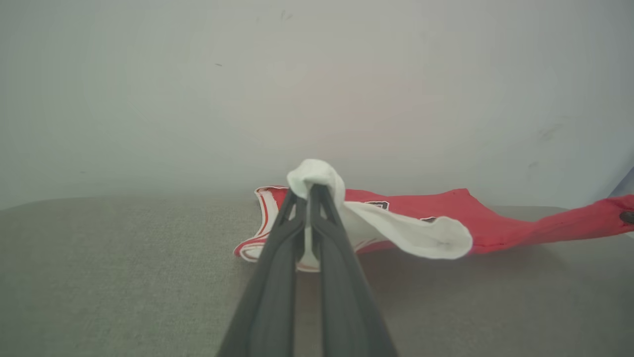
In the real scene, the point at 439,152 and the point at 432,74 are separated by 19.5cm, point to point.
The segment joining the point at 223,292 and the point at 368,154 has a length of 41.8cm.
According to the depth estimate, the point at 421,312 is 23.6cm from the camera.
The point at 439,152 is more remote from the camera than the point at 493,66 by 9.0cm.
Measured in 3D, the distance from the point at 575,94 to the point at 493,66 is 28.0cm.
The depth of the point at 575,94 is 56.7cm.
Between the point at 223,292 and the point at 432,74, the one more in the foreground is the point at 223,292.
